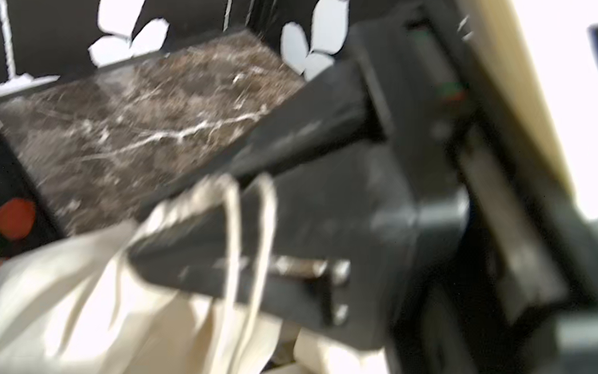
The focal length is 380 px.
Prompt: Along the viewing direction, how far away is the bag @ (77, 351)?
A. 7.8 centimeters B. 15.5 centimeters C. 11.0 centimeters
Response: C

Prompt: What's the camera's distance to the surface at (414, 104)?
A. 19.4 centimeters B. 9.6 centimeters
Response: B

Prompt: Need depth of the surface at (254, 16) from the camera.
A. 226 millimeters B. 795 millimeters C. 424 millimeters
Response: B

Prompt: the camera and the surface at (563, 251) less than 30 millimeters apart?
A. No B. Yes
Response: A

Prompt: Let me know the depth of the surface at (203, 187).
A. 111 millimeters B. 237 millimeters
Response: A

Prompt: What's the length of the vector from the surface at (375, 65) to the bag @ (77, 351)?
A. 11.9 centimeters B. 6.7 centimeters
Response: A

